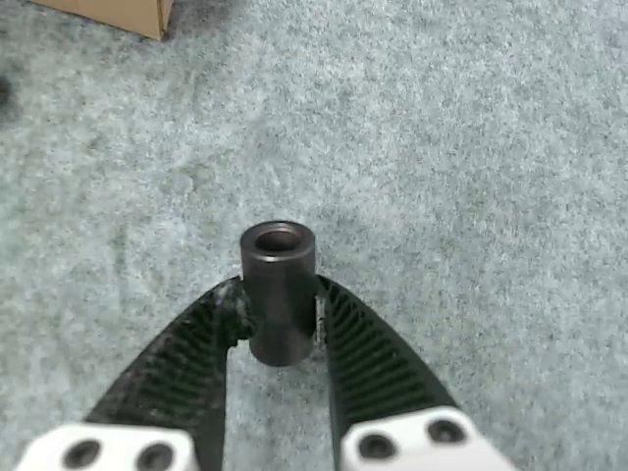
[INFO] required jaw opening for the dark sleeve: 19 millimetres
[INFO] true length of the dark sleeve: 42 millimetres
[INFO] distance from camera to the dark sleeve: 114 millimetres
